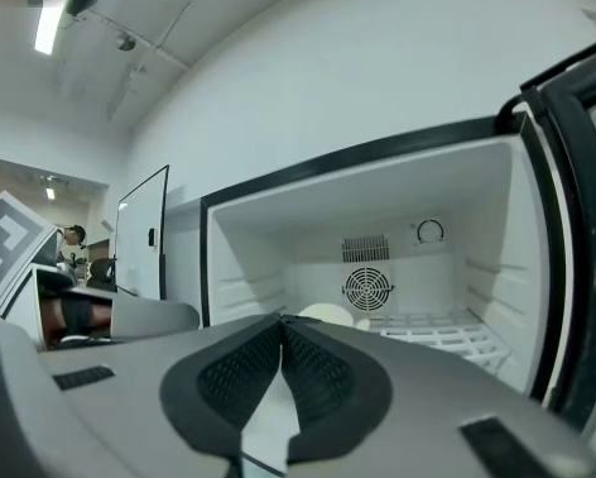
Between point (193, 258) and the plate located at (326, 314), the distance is 130 centimetres.
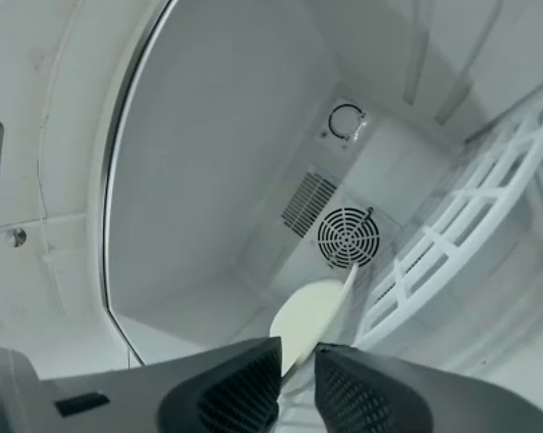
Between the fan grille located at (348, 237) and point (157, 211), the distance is 21 centimetres.
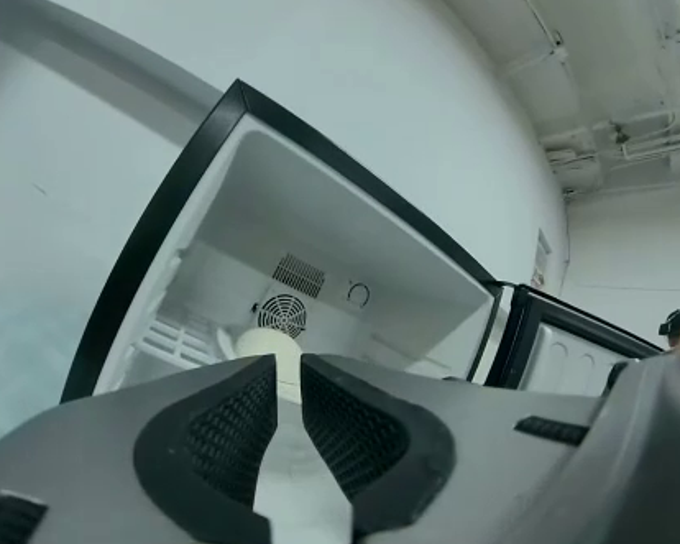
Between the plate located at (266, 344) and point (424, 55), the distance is 137 centimetres.
